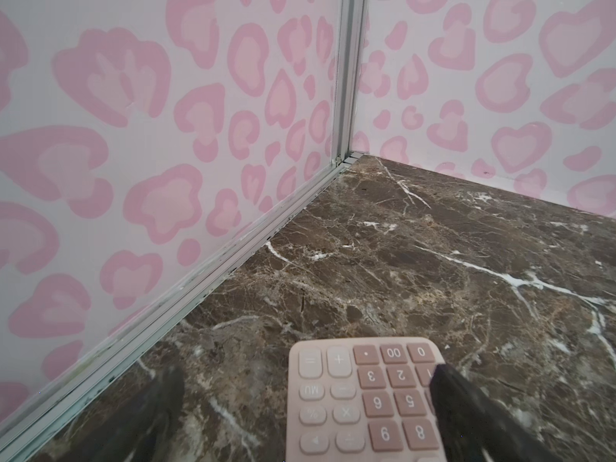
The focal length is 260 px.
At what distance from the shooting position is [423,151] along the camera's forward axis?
486 mm

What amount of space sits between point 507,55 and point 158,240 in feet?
1.689

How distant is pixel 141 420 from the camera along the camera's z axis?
0.071 meters

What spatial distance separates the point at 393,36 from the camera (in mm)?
427

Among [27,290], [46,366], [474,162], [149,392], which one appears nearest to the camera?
[149,392]

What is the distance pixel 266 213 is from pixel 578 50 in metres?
0.464

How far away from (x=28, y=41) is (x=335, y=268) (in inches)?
11.39

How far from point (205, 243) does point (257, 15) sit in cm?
26.8

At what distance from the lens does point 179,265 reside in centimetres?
32.3

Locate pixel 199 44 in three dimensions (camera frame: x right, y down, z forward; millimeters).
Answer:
(-109, -176, 260)

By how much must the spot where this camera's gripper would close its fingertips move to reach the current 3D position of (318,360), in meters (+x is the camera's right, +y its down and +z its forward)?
(0.010, 0.040, 0.100)

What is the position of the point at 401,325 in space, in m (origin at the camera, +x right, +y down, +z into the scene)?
(0.084, 0.080, 0.235)

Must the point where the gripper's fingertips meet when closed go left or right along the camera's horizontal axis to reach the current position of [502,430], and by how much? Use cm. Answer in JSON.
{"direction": "right", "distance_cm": 4.9}

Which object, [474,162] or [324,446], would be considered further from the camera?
[474,162]

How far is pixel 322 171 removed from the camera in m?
0.531

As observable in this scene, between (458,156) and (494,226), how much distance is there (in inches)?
6.54

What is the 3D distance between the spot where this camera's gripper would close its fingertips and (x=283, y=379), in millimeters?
121

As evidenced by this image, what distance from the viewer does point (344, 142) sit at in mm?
542

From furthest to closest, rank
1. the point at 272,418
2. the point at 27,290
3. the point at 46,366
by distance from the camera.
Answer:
the point at 46,366
the point at 27,290
the point at 272,418

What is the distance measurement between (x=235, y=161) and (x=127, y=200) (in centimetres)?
13.7

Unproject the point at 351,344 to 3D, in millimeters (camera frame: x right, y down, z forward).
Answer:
(35, 85, 208)

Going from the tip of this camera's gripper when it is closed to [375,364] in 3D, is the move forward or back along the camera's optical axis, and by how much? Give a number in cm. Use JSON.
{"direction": "forward", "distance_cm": 9.9}

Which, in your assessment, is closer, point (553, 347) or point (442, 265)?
point (553, 347)

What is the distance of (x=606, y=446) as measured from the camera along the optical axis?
0.171 meters

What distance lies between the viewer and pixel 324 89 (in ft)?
1.510

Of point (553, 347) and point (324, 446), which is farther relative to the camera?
point (553, 347)

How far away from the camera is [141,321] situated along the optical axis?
277 millimetres
